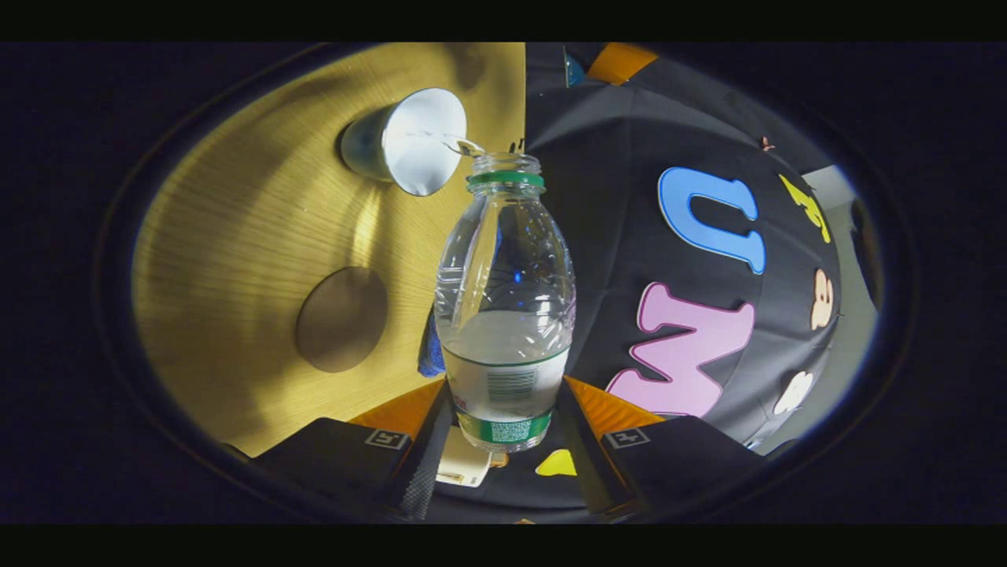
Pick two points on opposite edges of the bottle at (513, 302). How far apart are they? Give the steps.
Actual size ≈ 6.2 cm
Endpoints: (434, 302), (575, 302)
Size in the image = 575 − 434 = 141 px
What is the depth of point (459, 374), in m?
0.11
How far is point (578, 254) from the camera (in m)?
0.47
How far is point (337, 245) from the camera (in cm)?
12.2
